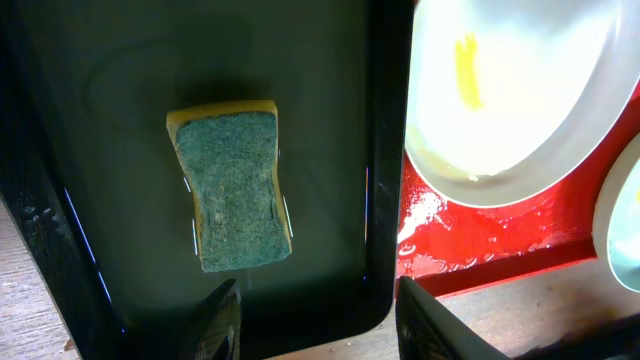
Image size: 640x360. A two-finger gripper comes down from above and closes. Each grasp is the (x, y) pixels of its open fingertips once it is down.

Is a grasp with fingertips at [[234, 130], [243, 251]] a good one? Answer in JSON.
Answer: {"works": false, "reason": "finger_hits_object"}

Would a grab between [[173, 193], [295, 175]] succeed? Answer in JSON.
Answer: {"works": true}

